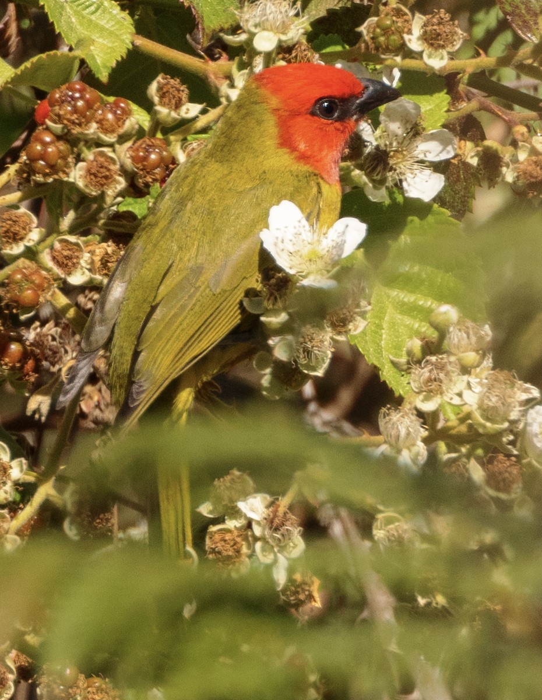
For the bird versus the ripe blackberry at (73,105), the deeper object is the bird.
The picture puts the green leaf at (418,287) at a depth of 11 in.
